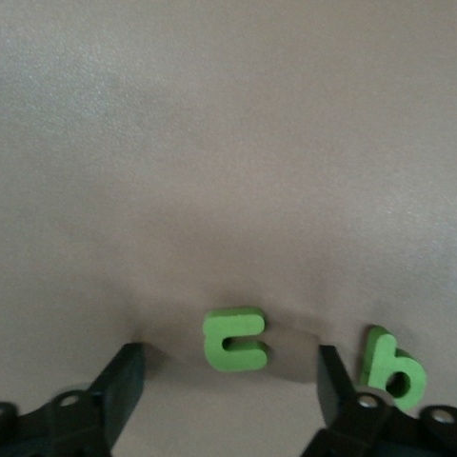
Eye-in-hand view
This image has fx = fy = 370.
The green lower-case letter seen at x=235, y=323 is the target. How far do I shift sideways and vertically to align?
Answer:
0.4 cm right, 2.9 cm up
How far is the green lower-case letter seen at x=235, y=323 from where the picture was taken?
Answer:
14.3 cm
